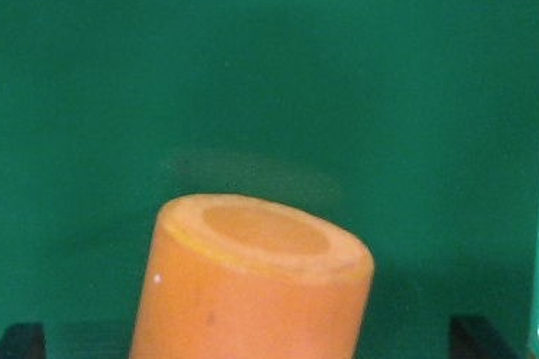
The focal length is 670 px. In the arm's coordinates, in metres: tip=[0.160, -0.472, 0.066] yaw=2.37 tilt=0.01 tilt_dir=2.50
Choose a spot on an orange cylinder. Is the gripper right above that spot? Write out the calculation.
Orange cylinder: pixel (255, 287)
Going straight down, the gripper lands at: (242, 335)
Error right in the picture ≈ 0.000 m
Error up in the picture ≈ 0.024 m
Picture right, in the arm's axes = (cos(yaw), sin(yaw)) = (cos(2.37), sin(2.37)) = (-0.717, 0.697)
Picture up, in the arm's axes = (-sin(yaw), cos(yaw)) = (-0.697, -0.717)
Move = error right * picture right + error up * picture up = 0.000 * (-0.717, 0.697) + 0.024 * (-0.697, -0.717) = (-0.017, -0.017) m
Target = tip + move = (0.160, -0.472) + (-0.017, -0.017) = (0.143, -0.489) m
Length of the move = sqrt((-0.017)^2 + (-0.017)^2) = 0.024 m
Lined up (within 0.02 m)? 0.024 >= 0.02, so no
